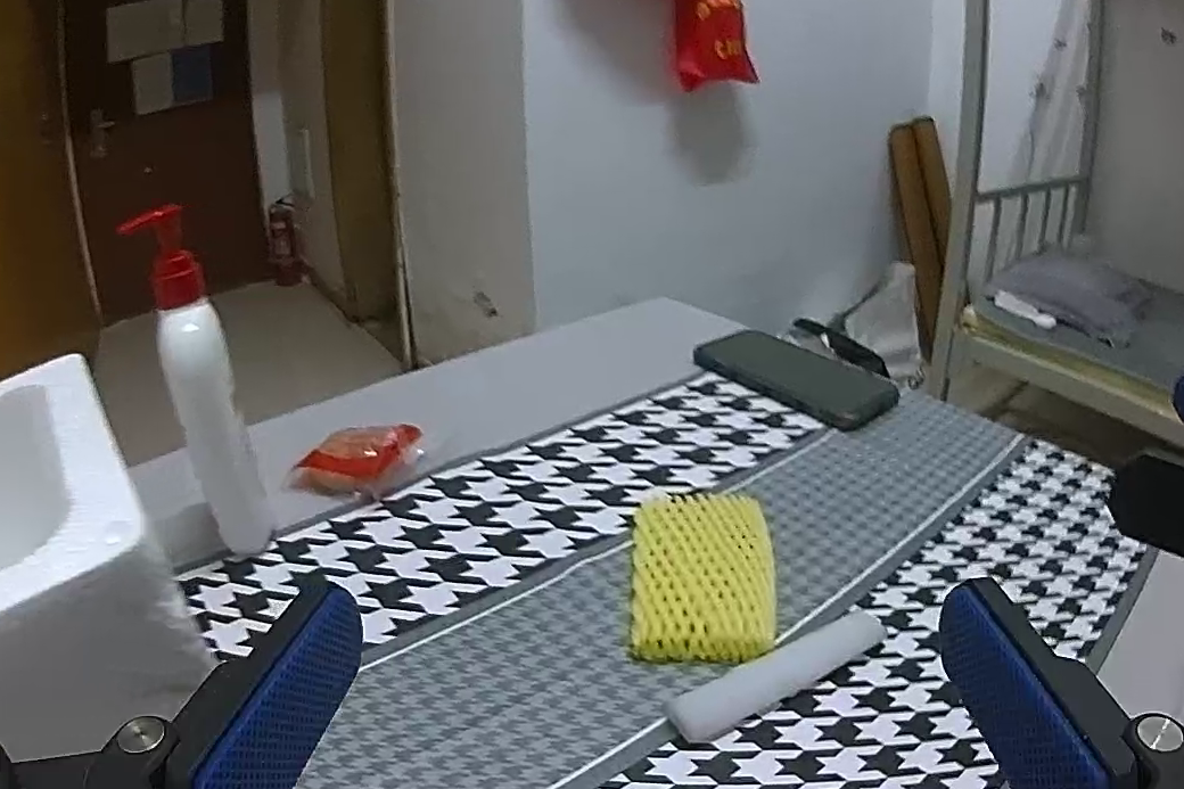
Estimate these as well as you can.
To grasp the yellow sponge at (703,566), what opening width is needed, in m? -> About 0.068 m
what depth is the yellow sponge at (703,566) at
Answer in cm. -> About 33.5 cm
